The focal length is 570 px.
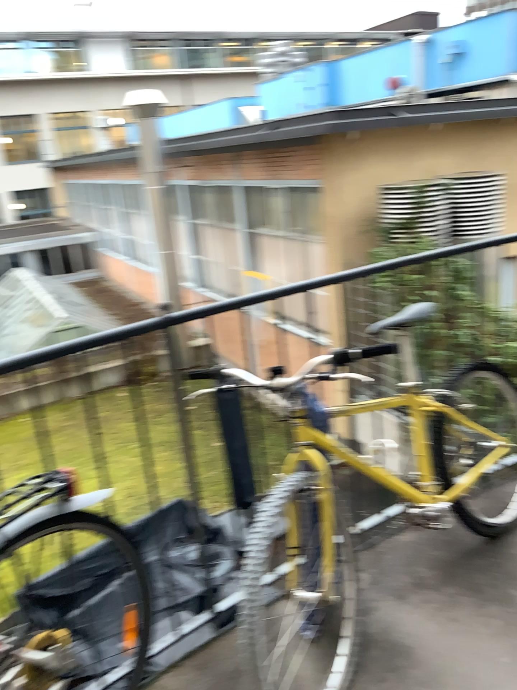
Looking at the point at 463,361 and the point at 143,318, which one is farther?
the point at 463,361

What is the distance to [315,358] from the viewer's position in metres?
1.47

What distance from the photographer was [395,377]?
199cm

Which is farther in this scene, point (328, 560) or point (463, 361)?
point (463, 361)

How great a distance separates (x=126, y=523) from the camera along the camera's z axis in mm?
1529

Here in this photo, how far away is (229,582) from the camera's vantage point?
4.26 ft

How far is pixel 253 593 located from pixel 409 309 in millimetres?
1091

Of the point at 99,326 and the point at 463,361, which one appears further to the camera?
the point at 463,361

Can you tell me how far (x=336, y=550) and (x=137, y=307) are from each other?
1.12 m

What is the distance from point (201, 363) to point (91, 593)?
65 centimetres

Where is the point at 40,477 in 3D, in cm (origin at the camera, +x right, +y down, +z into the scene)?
(-52, 33, 138)

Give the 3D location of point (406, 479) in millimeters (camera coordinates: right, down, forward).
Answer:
(552, 526, 2121)

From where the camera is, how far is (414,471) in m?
2.07

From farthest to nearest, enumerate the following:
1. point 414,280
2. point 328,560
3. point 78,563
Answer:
point 414,280, point 328,560, point 78,563

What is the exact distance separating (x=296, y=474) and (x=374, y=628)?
60 cm

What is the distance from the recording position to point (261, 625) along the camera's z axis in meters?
1.72

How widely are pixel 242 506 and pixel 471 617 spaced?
2.72 ft

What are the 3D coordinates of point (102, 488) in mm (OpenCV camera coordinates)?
(-396, 384, 1466)

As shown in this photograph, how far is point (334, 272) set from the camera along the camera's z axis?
2.07 metres

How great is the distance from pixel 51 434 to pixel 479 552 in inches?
59.5

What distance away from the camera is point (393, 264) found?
2012 millimetres

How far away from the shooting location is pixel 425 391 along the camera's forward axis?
2.02m

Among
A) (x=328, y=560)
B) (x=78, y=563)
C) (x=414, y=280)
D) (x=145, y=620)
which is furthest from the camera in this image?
(x=414, y=280)
